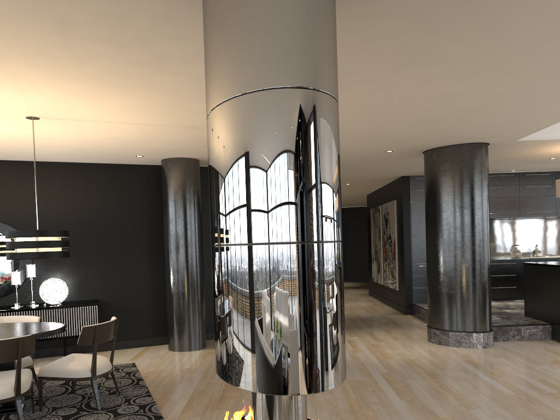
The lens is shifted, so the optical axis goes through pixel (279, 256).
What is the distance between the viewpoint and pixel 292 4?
6.02ft

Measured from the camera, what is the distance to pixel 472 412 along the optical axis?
4.10 metres

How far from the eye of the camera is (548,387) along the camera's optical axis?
15.4ft

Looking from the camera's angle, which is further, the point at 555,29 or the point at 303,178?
the point at 555,29

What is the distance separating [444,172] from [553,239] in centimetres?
510

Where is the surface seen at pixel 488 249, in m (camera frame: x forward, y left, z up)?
(6.47, -2.80, 0.10)

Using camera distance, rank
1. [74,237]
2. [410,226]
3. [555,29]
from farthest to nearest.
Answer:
1. [410,226]
2. [74,237]
3. [555,29]

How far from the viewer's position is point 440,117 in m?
4.99

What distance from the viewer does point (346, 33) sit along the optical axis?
115 inches

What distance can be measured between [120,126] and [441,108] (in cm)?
321

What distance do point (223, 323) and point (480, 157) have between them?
544cm

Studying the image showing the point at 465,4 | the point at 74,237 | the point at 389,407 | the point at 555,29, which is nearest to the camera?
the point at 465,4

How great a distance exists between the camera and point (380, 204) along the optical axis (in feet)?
37.5

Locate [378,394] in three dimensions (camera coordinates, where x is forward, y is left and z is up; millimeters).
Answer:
(4673, -956, -1334)

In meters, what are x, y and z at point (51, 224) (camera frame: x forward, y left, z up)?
(6.76, 3.20, 0.44)

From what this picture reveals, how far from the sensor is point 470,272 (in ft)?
21.1

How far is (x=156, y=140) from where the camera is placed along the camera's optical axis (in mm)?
5627

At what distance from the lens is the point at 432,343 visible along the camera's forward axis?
270 inches

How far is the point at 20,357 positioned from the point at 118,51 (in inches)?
99.2

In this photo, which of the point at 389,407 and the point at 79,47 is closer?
the point at 79,47

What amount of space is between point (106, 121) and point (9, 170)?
106 inches

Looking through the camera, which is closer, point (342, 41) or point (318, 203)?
point (318, 203)

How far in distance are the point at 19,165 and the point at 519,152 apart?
7.18 m
